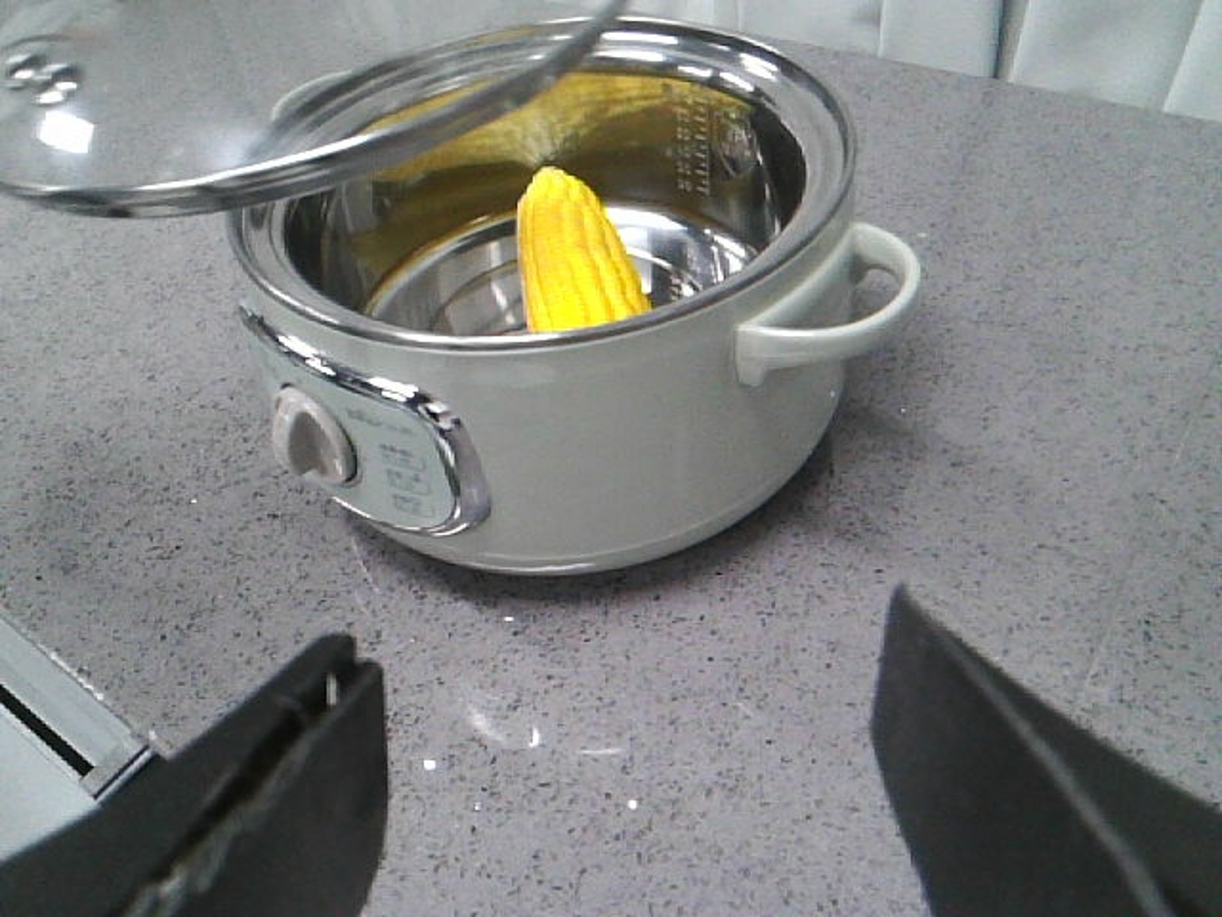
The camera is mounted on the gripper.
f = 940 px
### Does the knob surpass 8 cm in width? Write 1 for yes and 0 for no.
0

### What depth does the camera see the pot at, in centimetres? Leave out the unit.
30.9

